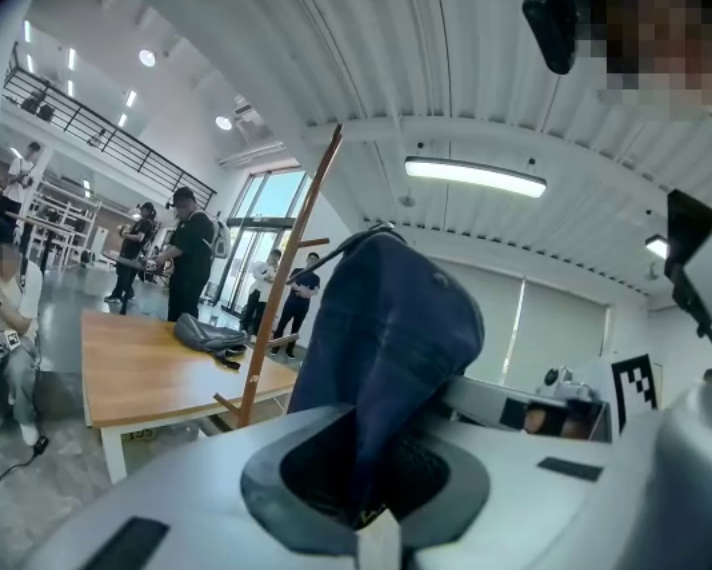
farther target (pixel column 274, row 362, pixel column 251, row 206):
pixel column 251, row 206
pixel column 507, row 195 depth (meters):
1.83
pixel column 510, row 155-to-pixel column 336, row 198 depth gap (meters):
1.36
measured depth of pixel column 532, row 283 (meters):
2.63
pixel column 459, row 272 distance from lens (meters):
3.06
